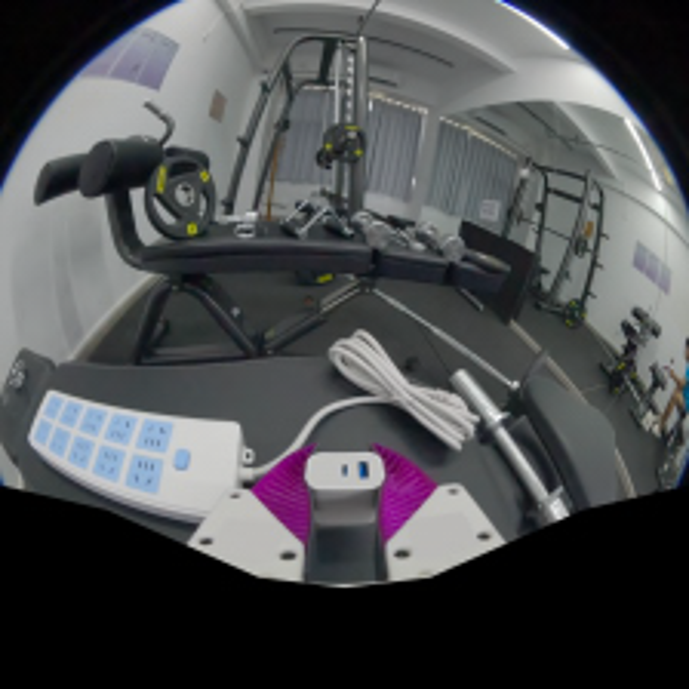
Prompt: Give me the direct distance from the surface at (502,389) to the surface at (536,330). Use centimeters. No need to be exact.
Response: Straight line: 132 centimeters.

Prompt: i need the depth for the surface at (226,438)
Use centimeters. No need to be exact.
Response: The surface at (226,438) sits about 21 centimeters away.

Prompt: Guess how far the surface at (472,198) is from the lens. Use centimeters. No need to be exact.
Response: Roughly 388 centimeters.

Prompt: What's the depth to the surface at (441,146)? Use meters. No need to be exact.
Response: That's 3.34 meters.

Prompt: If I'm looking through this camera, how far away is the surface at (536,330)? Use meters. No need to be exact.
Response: 2.09 meters or so.

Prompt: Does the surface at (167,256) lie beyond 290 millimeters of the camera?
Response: yes

